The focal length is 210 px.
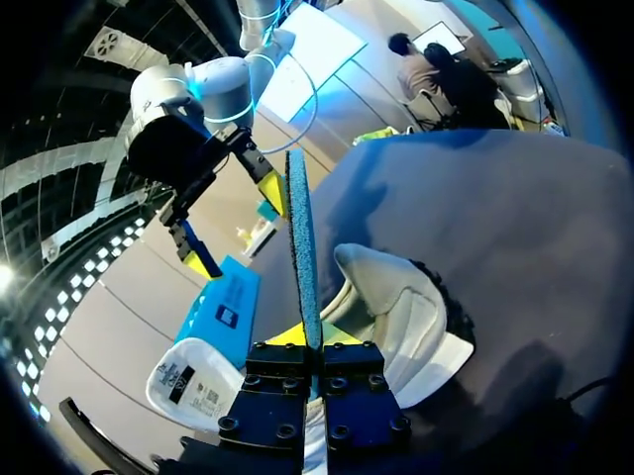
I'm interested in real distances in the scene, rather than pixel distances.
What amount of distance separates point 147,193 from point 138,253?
563.9cm

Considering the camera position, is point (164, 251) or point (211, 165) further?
point (164, 251)

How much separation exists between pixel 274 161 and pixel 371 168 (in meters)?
1.87

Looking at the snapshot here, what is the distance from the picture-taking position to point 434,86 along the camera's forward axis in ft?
3.68

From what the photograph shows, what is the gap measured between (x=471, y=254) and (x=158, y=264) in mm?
2638

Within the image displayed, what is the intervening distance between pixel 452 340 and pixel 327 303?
0.706 feet

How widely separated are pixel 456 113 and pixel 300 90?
4.430ft

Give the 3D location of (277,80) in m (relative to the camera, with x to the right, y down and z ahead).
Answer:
(-0.321, -1.396, 1.391)

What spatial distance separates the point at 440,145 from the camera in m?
0.32

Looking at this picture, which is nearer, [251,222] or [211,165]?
[211,165]

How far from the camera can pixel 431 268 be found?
19.9cm

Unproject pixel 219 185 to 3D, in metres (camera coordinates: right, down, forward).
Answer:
(-1.145, -0.682, 2.263)

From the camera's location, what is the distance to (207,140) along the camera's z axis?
0.17 metres

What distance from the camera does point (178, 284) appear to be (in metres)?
2.01

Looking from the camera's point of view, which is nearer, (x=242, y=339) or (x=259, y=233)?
(x=242, y=339)

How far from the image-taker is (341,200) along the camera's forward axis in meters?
0.56

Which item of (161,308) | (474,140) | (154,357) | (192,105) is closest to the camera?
(192,105)

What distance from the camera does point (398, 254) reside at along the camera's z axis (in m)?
0.26

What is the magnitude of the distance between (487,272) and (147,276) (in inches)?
101.69

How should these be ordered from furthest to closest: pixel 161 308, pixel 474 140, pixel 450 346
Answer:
pixel 161 308 → pixel 474 140 → pixel 450 346

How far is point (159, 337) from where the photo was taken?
1.48 metres

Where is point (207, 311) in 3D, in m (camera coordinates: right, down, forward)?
(-0.242, 0.155, 0.410)

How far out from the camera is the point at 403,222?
28.9cm
